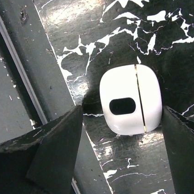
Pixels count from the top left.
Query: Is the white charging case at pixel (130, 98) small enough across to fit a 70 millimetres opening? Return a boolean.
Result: true
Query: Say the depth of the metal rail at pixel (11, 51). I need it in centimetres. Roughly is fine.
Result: 15 centimetres from the camera.
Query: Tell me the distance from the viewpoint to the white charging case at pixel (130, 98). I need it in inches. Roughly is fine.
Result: 5 inches from the camera.
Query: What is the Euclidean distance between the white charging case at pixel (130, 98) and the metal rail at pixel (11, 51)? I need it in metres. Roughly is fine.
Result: Best guess: 0.11 metres.
